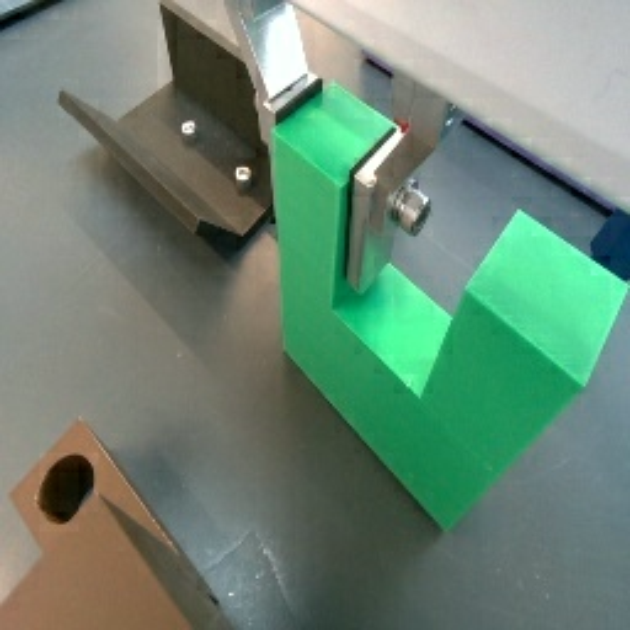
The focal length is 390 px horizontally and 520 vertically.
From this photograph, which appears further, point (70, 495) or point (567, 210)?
point (567, 210)

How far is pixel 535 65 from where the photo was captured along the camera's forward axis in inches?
2.38

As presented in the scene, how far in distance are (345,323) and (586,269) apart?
76mm

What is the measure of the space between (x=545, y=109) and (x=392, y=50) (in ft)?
0.100

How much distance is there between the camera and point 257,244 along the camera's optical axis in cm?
23.1

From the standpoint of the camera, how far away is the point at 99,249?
22.4 centimetres

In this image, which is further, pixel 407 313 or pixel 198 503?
pixel 198 503

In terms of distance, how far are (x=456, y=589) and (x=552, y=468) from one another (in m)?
0.068

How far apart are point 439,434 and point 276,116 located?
9.8cm

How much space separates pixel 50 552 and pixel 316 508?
0.387 feet

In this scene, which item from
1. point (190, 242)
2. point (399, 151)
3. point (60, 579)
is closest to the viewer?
point (60, 579)

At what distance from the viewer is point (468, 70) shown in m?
0.068

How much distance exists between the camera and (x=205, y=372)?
0.195m

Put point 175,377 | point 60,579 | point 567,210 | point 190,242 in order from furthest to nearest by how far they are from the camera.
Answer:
point 567,210 → point 190,242 → point 175,377 → point 60,579

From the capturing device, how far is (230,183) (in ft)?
0.798

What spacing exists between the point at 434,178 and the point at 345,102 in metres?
0.152

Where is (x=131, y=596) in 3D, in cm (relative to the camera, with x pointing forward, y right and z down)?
(6.6, -3.1, 3.7)

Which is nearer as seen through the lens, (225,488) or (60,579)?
(60,579)

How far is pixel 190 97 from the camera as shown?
0.277 metres

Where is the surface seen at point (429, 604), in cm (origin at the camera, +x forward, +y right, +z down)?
(15.7, 5.0, 8.9)

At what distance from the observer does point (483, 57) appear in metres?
0.066

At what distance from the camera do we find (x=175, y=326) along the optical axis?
205 mm

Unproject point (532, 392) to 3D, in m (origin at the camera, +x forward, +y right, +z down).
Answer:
(0.094, 0.055, 0.014)
